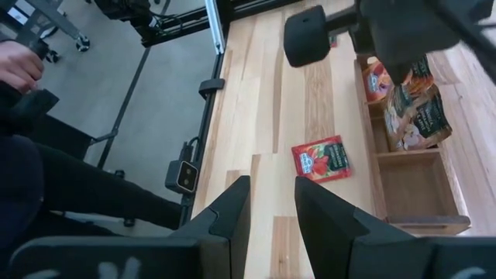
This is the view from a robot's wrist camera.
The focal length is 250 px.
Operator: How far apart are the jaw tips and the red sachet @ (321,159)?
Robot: I'd put it at 0.277 m.
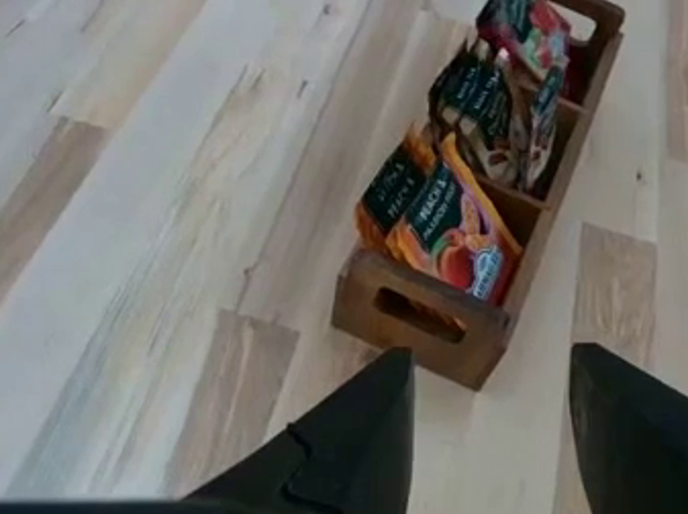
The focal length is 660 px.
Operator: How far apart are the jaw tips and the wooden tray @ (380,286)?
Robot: I'd put it at 0.177 m.
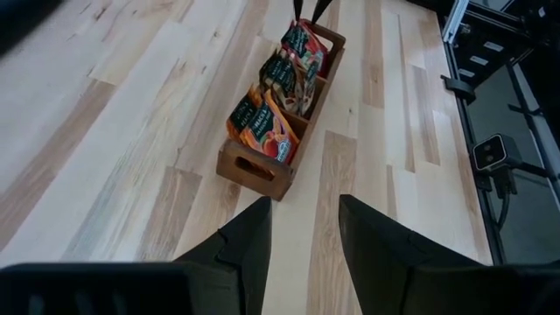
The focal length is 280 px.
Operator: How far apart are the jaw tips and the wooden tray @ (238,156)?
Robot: I'd put it at 0.178 m.
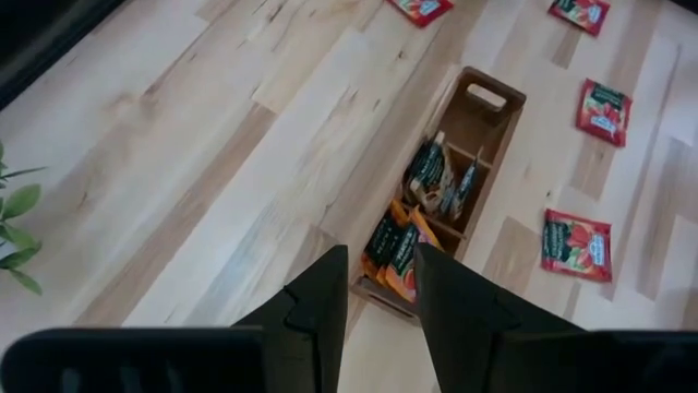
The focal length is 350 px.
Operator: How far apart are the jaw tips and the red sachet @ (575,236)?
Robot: I'd put it at 0.347 m.
